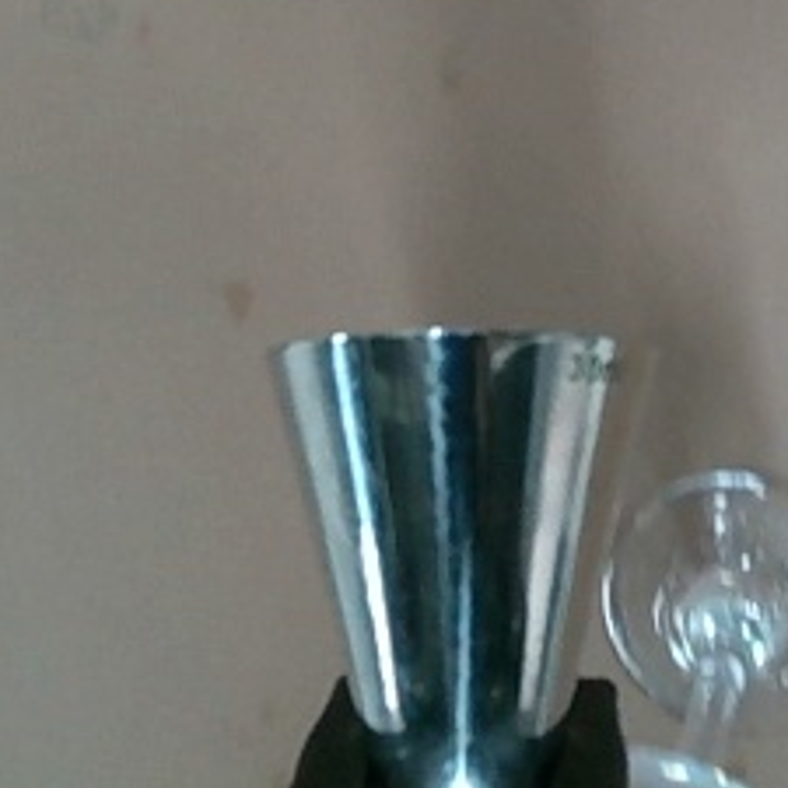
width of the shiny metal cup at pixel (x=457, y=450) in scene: 0.03 metres
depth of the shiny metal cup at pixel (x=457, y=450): 0.13 metres
